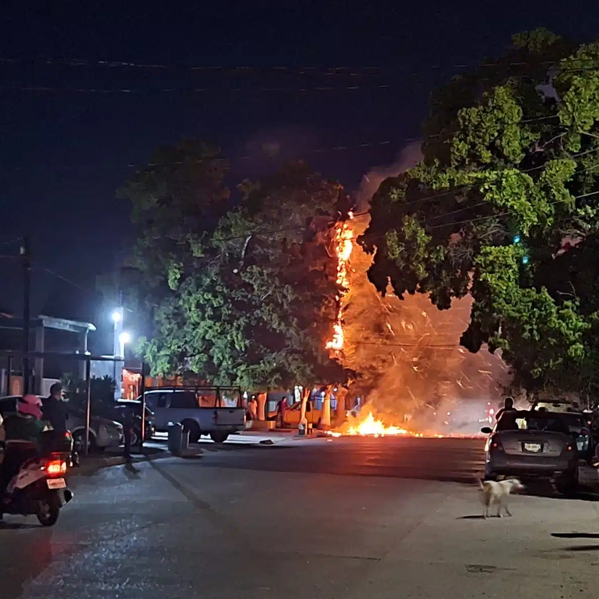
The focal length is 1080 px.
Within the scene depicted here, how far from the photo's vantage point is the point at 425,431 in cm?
6174

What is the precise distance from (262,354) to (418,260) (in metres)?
22.6

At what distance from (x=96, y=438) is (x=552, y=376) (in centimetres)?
1203

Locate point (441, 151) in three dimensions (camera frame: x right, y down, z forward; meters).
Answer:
(3.41, -3.56, 25.80)

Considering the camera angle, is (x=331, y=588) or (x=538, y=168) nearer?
(x=331, y=588)

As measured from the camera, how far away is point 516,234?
24194mm

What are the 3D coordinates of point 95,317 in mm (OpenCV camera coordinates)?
(-11875, 1041, 63167)

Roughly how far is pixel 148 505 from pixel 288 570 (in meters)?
6.31

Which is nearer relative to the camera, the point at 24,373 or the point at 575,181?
the point at 575,181

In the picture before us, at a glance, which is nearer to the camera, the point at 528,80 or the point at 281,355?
the point at 528,80

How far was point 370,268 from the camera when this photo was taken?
2795 cm

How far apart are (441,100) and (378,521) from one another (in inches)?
540

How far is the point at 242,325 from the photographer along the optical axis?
4774 cm

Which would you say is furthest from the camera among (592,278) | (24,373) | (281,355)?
(281,355)

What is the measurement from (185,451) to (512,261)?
41.9 feet

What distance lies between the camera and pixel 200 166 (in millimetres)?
50441

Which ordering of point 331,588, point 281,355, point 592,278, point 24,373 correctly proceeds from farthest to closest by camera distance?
point 281,355
point 24,373
point 592,278
point 331,588

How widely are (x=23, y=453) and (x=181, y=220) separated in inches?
1420

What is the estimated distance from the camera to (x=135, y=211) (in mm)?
51109

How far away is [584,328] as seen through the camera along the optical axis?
22.2 metres

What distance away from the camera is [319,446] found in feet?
128

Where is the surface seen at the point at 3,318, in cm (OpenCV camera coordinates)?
(-1607, 105, 5897)

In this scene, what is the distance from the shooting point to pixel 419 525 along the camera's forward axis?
15.3 m
